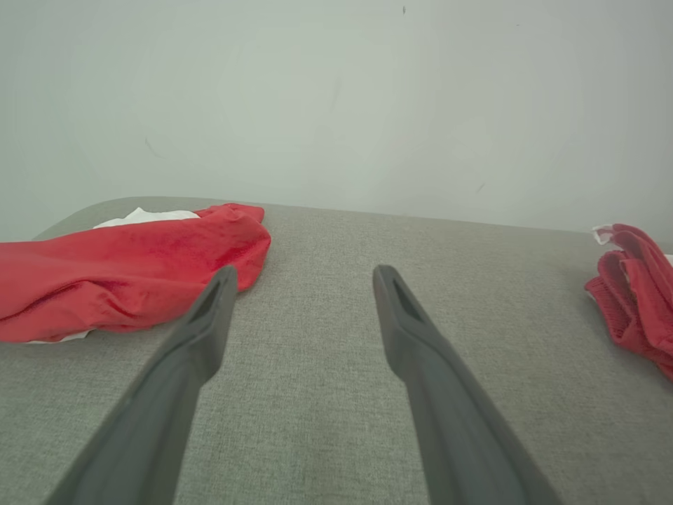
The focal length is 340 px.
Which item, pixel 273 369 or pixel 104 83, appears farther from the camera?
pixel 104 83

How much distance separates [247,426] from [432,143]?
53.2cm

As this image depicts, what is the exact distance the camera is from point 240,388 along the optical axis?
20.1 cm

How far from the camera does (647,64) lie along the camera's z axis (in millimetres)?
538

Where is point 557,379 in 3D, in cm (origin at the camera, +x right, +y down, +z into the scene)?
(14.8, 8.5, 23.5)

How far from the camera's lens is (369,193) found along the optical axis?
2.049 ft

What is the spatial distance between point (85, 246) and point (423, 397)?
0.27 m

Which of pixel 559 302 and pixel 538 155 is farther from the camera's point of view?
pixel 538 155

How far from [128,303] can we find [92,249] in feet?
0.26

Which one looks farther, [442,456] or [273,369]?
[273,369]

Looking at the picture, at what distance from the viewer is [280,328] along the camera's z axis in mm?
244

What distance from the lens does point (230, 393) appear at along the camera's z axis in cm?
19.8

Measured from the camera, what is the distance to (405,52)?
0.53 metres

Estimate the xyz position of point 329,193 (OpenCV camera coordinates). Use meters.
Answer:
(-0.013, -0.107, 0.623)

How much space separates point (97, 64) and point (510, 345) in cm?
68.6

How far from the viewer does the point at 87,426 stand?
6.68 inches

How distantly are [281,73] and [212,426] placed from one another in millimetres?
516

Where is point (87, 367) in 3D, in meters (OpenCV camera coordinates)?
(-0.160, 0.074, 0.200)

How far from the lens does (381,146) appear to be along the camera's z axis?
0.59 meters

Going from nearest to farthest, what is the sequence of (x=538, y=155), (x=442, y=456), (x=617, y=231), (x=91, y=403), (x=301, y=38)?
(x=442, y=456) → (x=91, y=403) → (x=617, y=231) → (x=301, y=38) → (x=538, y=155)

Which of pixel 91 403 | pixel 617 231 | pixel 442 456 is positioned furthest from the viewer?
pixel 617 231

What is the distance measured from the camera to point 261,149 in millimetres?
586

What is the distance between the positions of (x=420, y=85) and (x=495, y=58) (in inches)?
4.35
